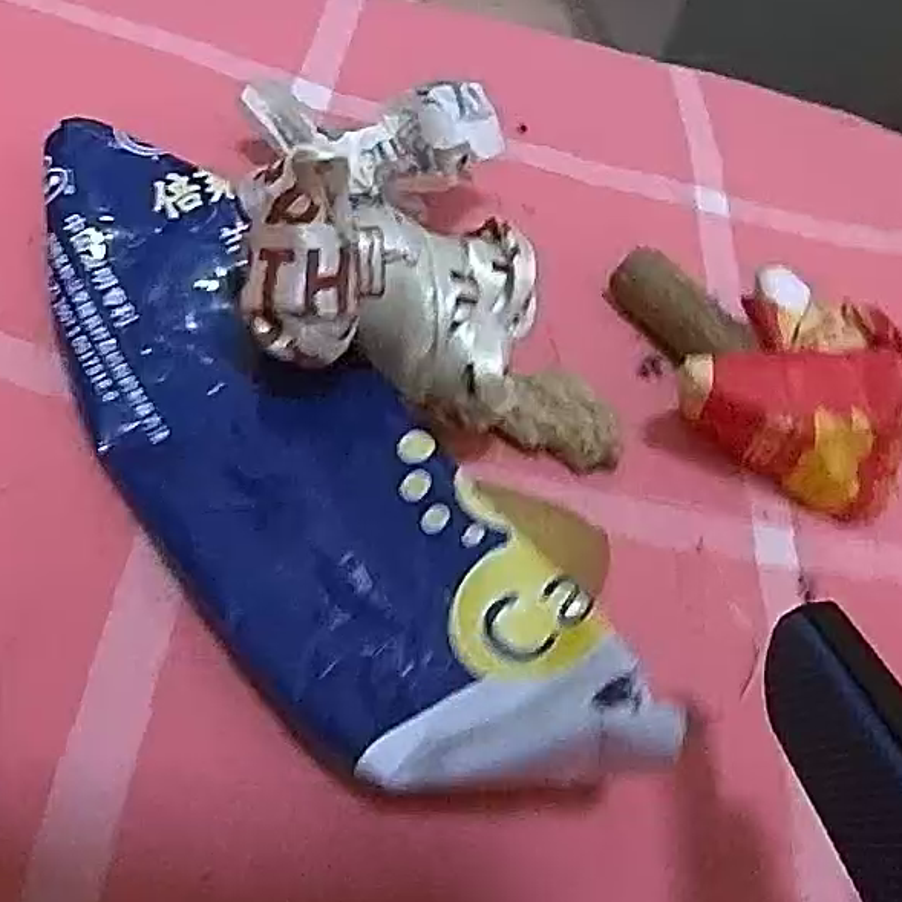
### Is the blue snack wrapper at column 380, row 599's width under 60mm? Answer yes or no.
Yes.

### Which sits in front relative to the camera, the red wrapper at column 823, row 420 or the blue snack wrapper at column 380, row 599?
blue snack wrapper

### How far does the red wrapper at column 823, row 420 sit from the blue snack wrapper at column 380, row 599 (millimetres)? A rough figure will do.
88

